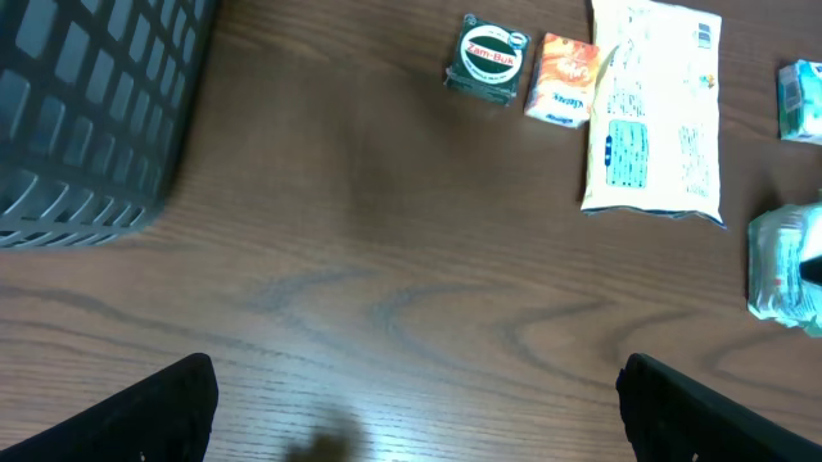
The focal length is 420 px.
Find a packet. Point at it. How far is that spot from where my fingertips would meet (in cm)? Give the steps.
Where the fingertips would meet: at (410, 379), depth ≈ 9.5 cm
Packet: at (655, 113), depth ≈ 36.3 cm
Ahead = object depth - fingertip depth = 36.3 - 9.5 = 26.8 cm
Right of the fingertips ≈ 21.3 cm
Down from the fingertips ≈ -13.8 cm
Total distance = √(ahead² + right² + down²) = √(26.8² + 21.3² + (-13.8)²) = 36.9 cm
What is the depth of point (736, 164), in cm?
40.5
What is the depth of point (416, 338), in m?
0.348
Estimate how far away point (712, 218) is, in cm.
36.2
